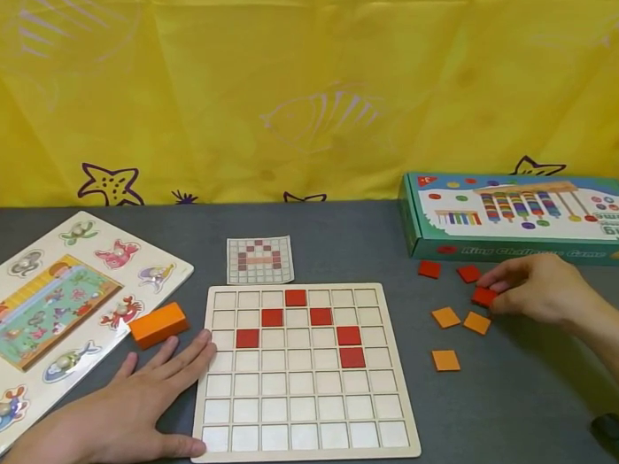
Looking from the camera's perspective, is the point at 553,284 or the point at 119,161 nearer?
the point at 553,284

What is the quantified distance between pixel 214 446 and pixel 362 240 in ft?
1.144

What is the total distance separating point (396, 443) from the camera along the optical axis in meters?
0.402

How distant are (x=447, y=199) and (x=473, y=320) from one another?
19.1 centimetres

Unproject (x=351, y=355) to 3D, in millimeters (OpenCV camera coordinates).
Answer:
(48, 157, 465)

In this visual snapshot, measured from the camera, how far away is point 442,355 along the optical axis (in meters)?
0.473

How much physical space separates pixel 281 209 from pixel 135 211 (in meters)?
0.227

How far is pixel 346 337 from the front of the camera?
48.3 cm

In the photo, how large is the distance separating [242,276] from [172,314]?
4.42 inches

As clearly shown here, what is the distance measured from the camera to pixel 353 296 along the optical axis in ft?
1.723

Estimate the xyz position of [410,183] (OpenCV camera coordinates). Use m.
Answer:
(0.148, -0.078, 0.619)

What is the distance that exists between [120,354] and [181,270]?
138mm

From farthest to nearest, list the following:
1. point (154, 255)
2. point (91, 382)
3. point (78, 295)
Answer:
1. point (154, 255)
2. point (78, 295)
3. point (91, 382)

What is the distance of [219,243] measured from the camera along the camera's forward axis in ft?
1.902

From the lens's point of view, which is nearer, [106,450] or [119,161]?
[106,450]

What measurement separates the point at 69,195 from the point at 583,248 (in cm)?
72.9

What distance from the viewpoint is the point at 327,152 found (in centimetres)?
58.7

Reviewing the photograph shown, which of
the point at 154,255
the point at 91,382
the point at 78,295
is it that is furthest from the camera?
the point at 154,255

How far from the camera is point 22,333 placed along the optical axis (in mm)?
460

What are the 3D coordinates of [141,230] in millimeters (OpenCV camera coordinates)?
(-246, -2, 590)

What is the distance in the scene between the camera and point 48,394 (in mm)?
411

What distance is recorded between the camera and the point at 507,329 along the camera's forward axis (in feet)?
1.648

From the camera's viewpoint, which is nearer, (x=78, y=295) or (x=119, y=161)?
(x=78, y=295)
